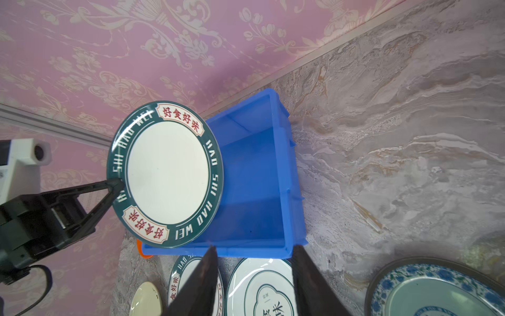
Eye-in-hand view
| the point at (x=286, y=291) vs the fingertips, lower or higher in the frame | lower |
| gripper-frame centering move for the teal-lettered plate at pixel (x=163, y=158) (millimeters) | left 125; down 31 |
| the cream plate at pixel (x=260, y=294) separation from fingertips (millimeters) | 293 |
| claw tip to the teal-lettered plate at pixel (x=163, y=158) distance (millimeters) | 206 |
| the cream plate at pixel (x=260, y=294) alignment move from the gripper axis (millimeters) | right 14; down 268 |
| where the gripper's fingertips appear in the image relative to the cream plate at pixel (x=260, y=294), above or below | above |
